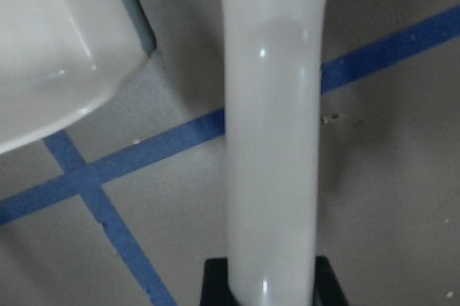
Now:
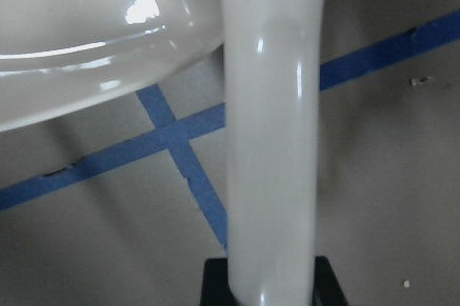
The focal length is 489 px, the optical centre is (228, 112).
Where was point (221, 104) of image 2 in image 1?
[131, 146]
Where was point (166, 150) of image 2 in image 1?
[78, 195]
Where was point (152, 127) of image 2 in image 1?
[60, 172]
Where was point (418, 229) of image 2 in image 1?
[342, 266]
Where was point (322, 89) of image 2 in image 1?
hidden
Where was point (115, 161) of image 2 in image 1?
[24, 208]
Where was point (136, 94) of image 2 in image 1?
[41, 138]
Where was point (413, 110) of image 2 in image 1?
[327, 148]
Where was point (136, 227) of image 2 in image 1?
[52, 276]
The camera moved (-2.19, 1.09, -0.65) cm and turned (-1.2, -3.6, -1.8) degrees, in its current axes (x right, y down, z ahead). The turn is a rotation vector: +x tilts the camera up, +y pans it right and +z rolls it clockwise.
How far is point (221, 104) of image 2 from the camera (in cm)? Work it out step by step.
Same point in image 1: (131, 146)
Lens distortion: small
Without the rotation = (131, 146) rotated by (1.2, 3.6, 1.8) degrees = (162, 133)
Shift in x = 162 - 221 = -59 px
Pixels from centre = 162 - 228 = -66 px
Depth = (focal length * move right - pixels from centre * move ahead) / shift = (489 * (-2.19) - (-66) * (-0.65)) / (-59) = (-1070.91 - 42.9) / (-59) = -1113.81 / (-59) = 18.9 cm
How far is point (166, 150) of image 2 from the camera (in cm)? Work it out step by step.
Same point in image 1: (78, 195)
Lens distortion: small
Without the rotation = (78, 195) rotated by (1.2, 3.6, 1.8) degrees = (109, 179)
Shift in x = 109 - 166 = -57 px
Pixels from centre = 109 - 228 = -119 px
Depth = (focal length * move right - pixels from centre * move ahead) / shift = (489 * (-2.19) - (-119) * (-0.65)) / (-57) = (-1070.91 - 77.35) / (-57) = -1148.26 / (-57) = 20.1 cm
